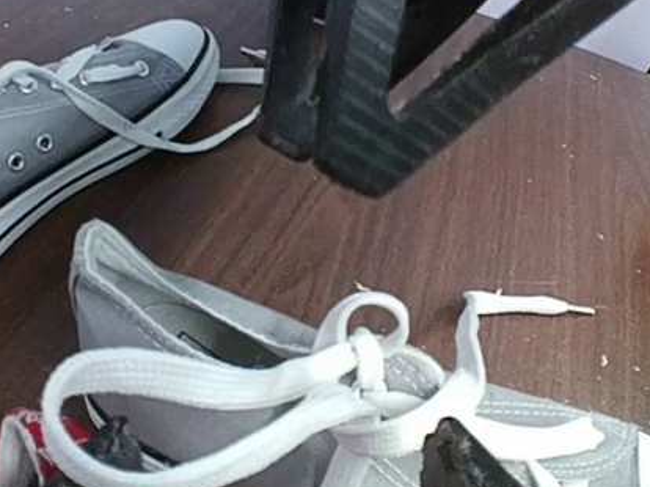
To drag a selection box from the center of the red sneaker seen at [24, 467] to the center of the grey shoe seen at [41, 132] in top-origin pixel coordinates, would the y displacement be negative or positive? Negative.
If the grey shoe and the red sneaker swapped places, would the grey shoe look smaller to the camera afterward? No.
